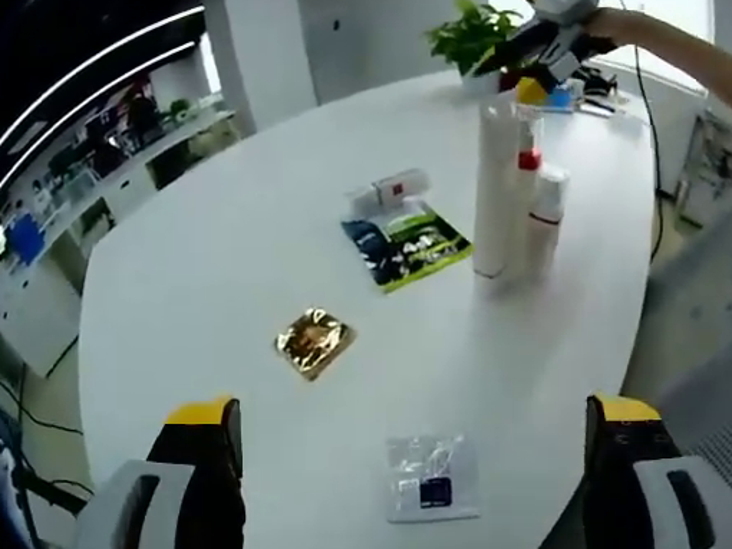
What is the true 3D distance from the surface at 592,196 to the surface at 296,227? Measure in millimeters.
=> 455
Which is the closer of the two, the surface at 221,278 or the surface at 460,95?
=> surface at 221,278
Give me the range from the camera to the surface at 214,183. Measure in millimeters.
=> 689
